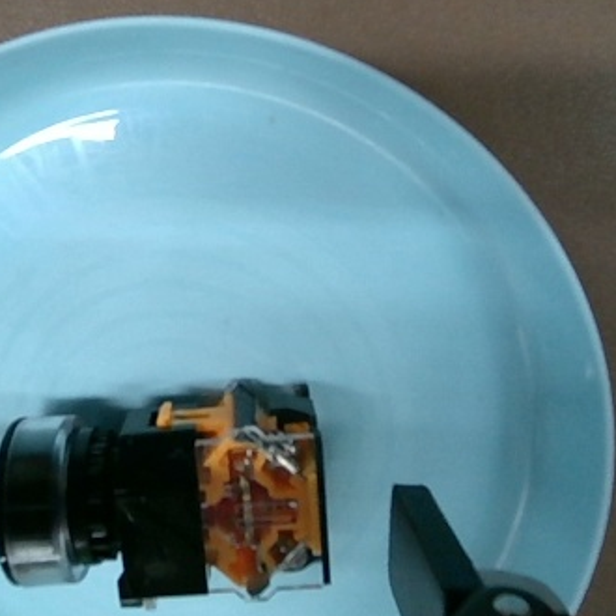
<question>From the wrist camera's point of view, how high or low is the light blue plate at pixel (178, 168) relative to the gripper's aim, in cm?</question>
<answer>8.0 centimeters up</answer>
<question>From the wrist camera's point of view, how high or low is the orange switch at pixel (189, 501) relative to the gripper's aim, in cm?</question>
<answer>1.5 centimeters up</answer>
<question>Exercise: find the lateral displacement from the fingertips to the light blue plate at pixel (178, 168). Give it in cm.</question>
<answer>0.1 centimeters right</answer>
